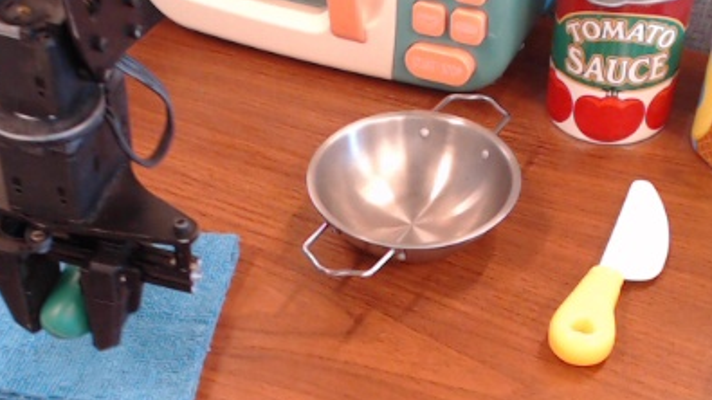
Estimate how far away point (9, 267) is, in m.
0.41
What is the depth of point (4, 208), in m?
0.39
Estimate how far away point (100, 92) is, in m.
0.36
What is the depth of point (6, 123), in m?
0.35
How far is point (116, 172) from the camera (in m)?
0.40
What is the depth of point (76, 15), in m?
0.32
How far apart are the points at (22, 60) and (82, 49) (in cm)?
2.0
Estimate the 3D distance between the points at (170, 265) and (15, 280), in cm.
6.0
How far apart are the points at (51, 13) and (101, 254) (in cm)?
9.4
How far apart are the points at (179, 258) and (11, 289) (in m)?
0.07
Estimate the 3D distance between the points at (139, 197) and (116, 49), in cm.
6.3
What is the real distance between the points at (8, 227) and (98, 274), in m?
0.04
